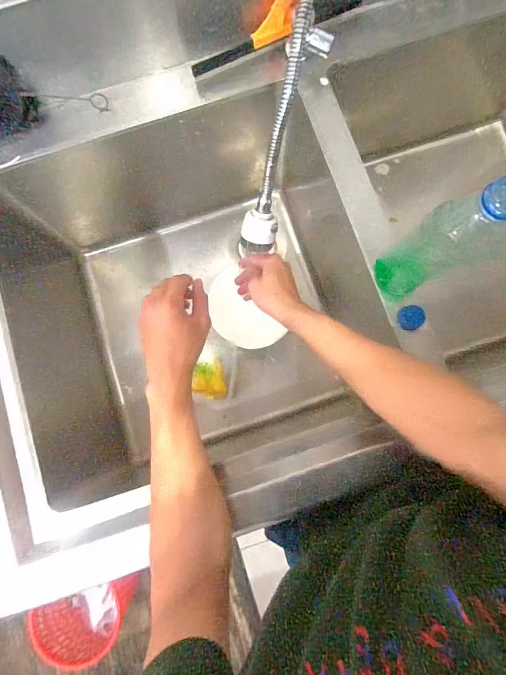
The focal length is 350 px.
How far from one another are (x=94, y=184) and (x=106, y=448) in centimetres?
53.5

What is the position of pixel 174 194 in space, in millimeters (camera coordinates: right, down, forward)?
(-178, -326, 792)

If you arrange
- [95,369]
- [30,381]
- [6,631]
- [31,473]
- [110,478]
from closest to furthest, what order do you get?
[31,473]
[30,381]
[110,478]
[95,369]
[6,631]

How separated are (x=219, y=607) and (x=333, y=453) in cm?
21.7

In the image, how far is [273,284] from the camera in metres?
0.480

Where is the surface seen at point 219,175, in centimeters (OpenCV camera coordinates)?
(-7.2, -35.1, 75.1)

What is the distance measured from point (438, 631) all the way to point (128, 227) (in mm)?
865

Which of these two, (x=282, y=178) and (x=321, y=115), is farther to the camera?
(x=282, y=178)

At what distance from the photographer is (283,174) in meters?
0.743

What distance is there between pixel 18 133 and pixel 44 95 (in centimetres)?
7.0

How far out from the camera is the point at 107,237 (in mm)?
821

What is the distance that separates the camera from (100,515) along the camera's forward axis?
1.631 ft

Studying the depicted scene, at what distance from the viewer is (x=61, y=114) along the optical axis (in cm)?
54.9

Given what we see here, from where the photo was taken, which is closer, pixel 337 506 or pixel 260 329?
pixel 337 506

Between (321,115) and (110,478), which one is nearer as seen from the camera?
(321,115)

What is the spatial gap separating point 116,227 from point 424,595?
84.9 cm

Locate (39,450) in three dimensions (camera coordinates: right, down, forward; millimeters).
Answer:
(-286, 152, 465)

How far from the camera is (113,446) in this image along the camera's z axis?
2.146 ft

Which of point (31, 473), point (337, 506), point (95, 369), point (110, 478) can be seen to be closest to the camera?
point (337, 506)

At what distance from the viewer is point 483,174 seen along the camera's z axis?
88.0 cm

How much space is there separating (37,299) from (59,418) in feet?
0.664

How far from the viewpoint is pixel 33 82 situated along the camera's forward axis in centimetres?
51.5

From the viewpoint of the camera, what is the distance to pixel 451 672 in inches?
11.32
